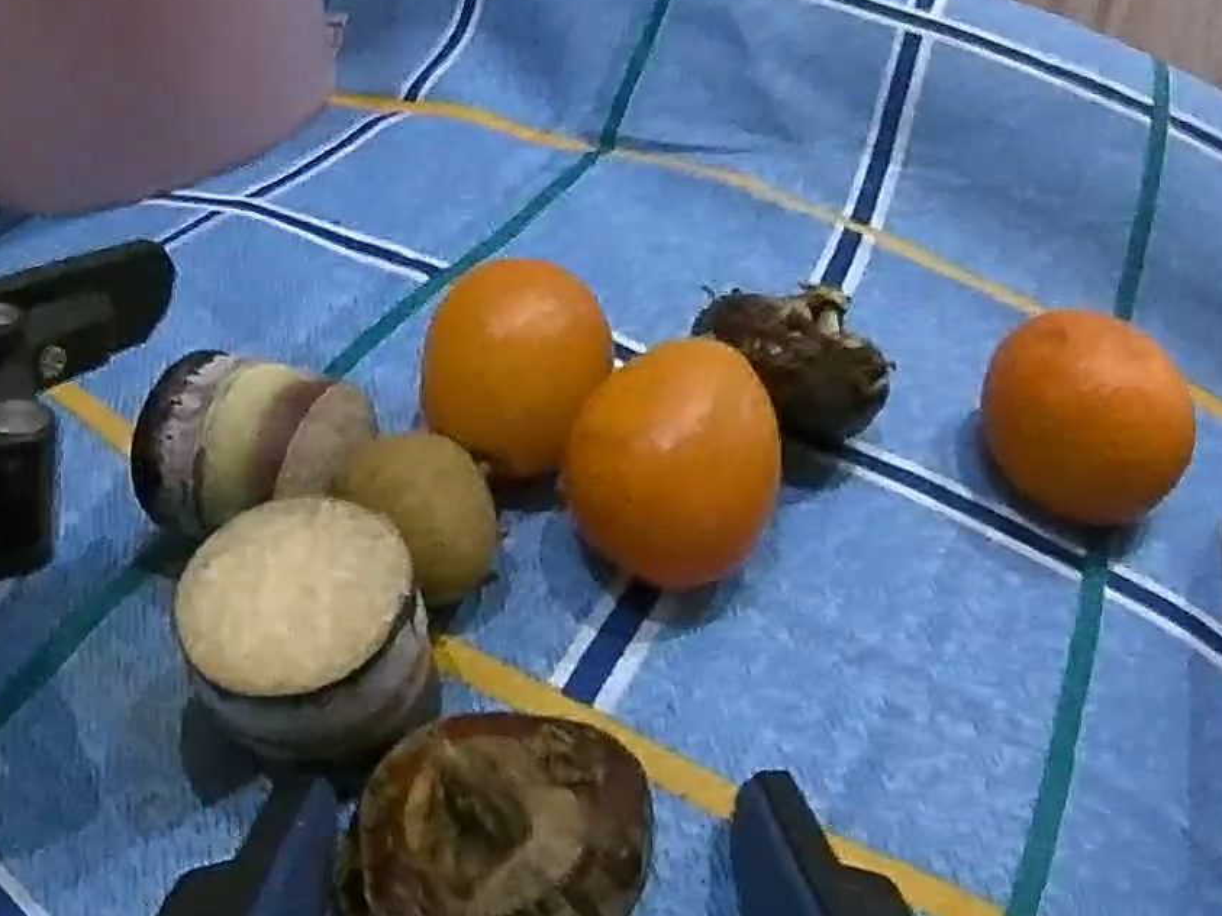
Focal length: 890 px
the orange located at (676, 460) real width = 0.03 m
